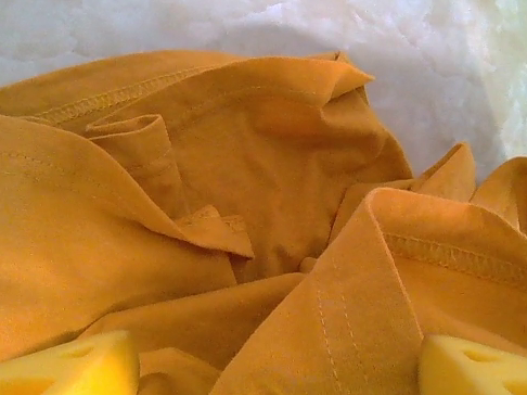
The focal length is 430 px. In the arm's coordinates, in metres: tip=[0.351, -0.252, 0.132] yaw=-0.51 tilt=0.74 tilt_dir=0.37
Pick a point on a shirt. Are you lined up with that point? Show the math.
Shirt: at (358, 293)
Going straight down, the gripper lands at: (252, 342)
Gap right in the image: about 0.022 m
Gap up in the image: about 0.012 m
Image right, in the arm's axes = (cos(yaw), sin(yaw)) = (cos(-0.51), sin(-0.51)) = (0.873, -0.488)
Image up, in the arm's axes = (-sin(yaw), cos(yaw)) = (0.488, 0.873)
Move = gap right * image right + gap up * image up = 0.022 * (0.873, -0.488) + 0.012 * (0.488, 0.873) = (0.025, 0.000) m
New position = tip + move = (0.351, -0.252) + (0.025, 0.000) = (0.376, -0.252) m
Distance to move = sqrt(0.025^2 + 0.000^2) = 0.025 m
Lined up (within 0.02 m)? 0.025 >= 0.02, so no
